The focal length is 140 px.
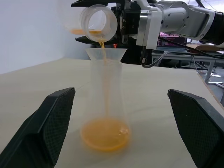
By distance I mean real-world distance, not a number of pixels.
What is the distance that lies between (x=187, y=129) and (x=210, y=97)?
428 mm

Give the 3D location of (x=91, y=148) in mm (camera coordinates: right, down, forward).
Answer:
(-33, 105, 224)

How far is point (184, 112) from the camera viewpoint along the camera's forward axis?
80mm

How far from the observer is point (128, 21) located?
0.200 m

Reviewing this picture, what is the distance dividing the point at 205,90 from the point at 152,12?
0.417 m

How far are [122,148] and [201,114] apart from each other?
0.186 meters

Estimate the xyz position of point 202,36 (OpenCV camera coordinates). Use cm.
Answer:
(17.7, -9.4, 26.5)

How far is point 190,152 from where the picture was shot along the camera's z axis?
2.90 inches

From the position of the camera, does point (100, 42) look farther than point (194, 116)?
Yes

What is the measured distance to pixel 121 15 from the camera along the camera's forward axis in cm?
20.8

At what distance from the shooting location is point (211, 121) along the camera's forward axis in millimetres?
61

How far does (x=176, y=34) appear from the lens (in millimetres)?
266

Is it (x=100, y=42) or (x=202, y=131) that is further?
(x=100, y=42)

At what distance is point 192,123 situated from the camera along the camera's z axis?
0.239 ft

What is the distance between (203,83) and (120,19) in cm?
48.2

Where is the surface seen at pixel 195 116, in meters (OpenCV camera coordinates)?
(0.043, 0.017, 0.070)

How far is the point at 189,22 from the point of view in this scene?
0.251 meters

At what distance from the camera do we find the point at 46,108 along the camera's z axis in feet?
0.215

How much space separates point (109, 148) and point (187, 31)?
25.7 centimetres

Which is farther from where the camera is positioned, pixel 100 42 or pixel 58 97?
pixel 100 42
